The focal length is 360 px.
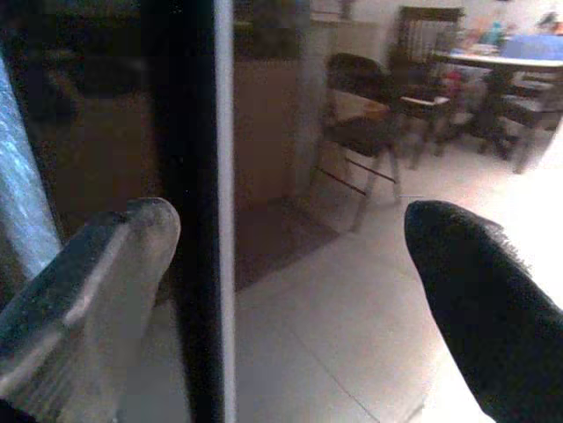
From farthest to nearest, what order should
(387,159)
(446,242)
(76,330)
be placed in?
(387,159), (446,242), (76,330)

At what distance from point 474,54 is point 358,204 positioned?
0.336 ft

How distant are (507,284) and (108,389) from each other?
0.241 ft

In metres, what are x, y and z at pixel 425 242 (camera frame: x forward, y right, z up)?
(0.091, 0.037, -0.009)

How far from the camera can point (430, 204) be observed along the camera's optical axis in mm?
95

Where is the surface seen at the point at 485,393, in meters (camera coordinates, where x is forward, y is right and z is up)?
(0.068, 0.039, -0.036)

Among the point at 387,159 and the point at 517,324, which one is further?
the point at 387,159

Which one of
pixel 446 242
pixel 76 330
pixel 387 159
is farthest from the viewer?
pixel 387 159

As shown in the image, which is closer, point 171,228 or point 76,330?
point 76,330

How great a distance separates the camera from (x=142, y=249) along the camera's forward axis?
7.8 cm

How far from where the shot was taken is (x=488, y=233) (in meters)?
0.072

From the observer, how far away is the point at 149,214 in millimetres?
85

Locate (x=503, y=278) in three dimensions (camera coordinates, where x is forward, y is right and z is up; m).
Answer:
(0.063, 0.040, -0.012)

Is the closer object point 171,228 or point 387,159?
point 171,228

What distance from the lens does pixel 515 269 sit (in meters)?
0.063

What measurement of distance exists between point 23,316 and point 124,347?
20mm

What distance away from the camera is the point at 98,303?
0.197ft

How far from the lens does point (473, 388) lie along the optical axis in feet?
0.240

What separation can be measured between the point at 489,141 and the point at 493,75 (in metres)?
0.048

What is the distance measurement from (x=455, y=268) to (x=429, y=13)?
0.138 metres

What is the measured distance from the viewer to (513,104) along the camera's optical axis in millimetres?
235

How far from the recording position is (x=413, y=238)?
0.099m
